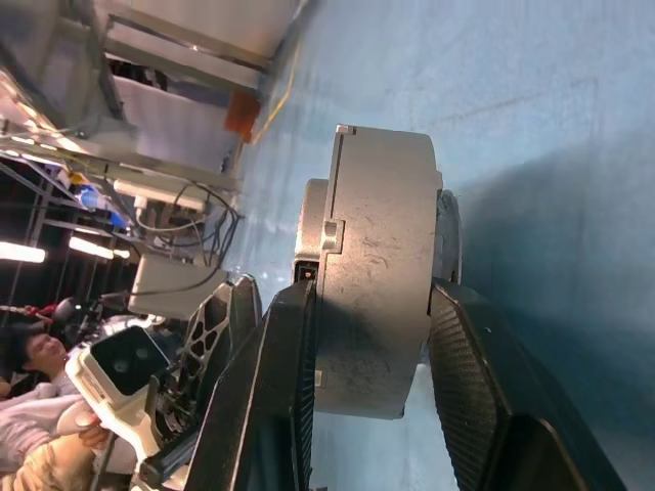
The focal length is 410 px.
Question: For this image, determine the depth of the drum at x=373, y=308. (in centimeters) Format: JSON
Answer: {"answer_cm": 9.0}

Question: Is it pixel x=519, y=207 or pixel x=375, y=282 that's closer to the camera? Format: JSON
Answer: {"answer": "pixel x=375, y=282"}

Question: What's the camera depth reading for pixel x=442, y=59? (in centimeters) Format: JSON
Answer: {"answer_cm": 21.9}

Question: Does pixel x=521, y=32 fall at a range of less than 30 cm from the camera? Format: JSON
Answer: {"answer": true}

